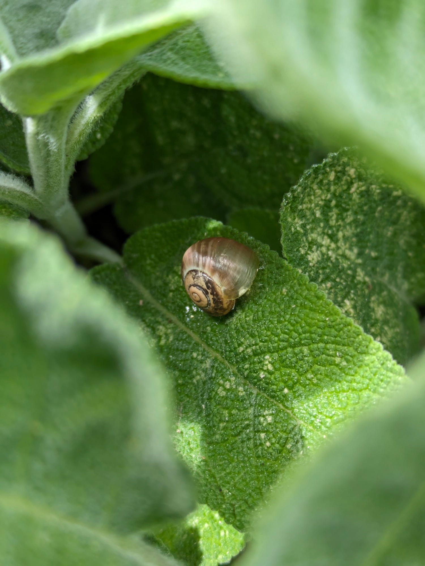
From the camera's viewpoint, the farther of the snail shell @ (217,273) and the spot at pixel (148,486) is the snail shell @ (217,273).
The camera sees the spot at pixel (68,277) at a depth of 10.3 centimeters.
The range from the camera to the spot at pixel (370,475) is 10.2 centimeters.
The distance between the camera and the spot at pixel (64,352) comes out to 10.6 centimeters.
